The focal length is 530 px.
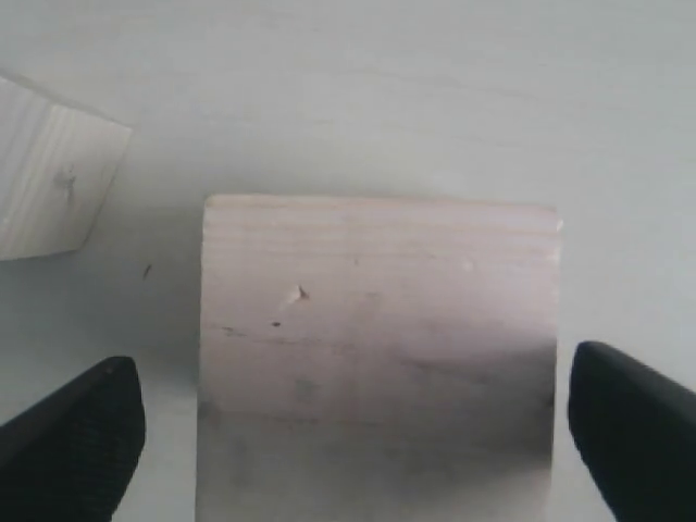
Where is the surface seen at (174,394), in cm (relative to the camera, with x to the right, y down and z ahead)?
(-6.5, 5.8, 20.3)

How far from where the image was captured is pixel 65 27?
19.9 centimetres

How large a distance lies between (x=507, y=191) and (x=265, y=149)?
88 mm

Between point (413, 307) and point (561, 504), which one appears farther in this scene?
point (561, 504)

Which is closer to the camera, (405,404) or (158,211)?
(405,404)

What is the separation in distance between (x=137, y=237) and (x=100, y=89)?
0.184 ft

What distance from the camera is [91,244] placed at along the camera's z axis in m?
0.20

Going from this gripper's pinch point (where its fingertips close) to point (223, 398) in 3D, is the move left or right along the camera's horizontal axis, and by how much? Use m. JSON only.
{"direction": "left", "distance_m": 0.027}

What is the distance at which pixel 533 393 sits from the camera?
0.355 ft

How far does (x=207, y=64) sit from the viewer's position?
0.643 feet

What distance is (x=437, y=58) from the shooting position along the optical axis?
0.19m

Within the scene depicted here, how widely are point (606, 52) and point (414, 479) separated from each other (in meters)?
0.16

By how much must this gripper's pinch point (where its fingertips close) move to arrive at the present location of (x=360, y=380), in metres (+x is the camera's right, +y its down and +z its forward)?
(0.001, -0.005, -0.010)

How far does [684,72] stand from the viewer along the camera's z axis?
18.6 cm

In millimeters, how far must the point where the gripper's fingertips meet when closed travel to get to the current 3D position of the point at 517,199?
105

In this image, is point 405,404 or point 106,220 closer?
point 405,404

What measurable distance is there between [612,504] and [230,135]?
0.16 m

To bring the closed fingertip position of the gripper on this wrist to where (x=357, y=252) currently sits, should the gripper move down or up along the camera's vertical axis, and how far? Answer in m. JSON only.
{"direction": "up", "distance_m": 0.031}

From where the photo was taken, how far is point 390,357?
110mm

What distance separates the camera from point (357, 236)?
0.11 meters

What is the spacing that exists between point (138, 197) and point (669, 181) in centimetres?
19.0

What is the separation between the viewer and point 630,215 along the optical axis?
19.0 cm

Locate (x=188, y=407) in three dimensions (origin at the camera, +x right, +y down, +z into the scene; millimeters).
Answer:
(-59, 63, 203)

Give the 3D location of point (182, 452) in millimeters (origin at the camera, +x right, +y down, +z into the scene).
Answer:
(-62, 81, 204)

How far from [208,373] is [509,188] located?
0.13 meters
